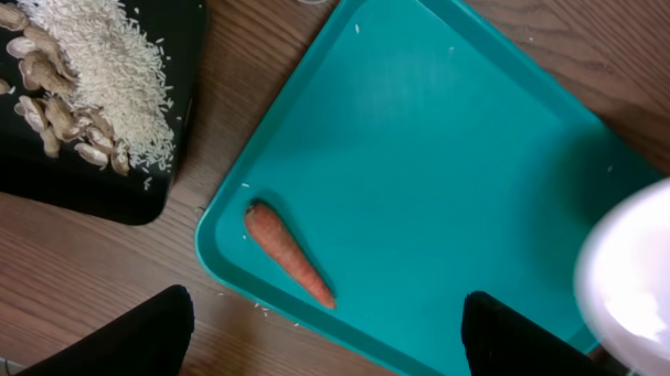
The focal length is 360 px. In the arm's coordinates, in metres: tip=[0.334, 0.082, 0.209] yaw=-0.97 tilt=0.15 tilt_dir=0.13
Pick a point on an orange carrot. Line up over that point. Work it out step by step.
Orange carrot: at (269, 233)
Where the gripper would land: (310, 137)
Offset right in the image: about -0.034 m
Offset up in the image: about -0.074 m
Image right, in the arm's axes = (cos(yaw), sin(yaw)) = (cos(-0.97), sin(-0.97)) = (0.565, -0.825)
Image up, in the arm's axes = (-sin(yaw), cos(yaw)) = (0.825, 0.565)
Move = offset right * image right + offset up * image up = -0.034 * (0.565, -0.825) + (-0.074) * (0.825, 0.565) = (-0.080, -0.014) m
New position = tip + move = (0.334, 0.082) + (-0.080, -0.014) = (0.254, 0.068) m
Distance to move = sqrt((-0.080)^2 + (-0.014)^2) = 0.081 m
Lined up before the move (within 0.02 m)? 0.081 >= 0.02, so no
